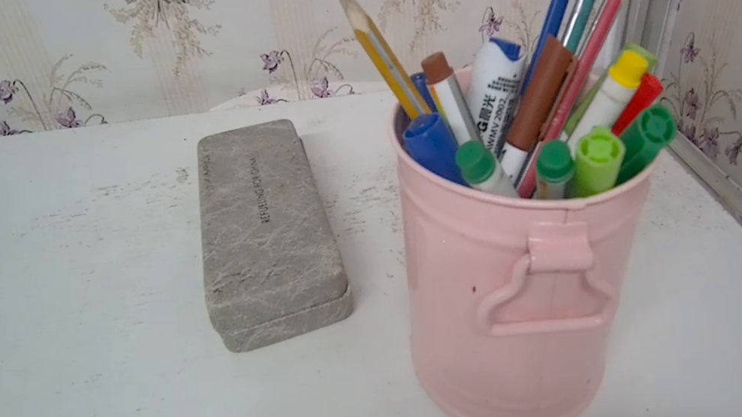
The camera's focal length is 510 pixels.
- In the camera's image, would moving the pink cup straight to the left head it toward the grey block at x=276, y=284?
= yes
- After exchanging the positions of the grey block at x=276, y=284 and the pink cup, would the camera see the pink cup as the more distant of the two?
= yes
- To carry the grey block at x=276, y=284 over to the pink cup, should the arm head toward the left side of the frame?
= no
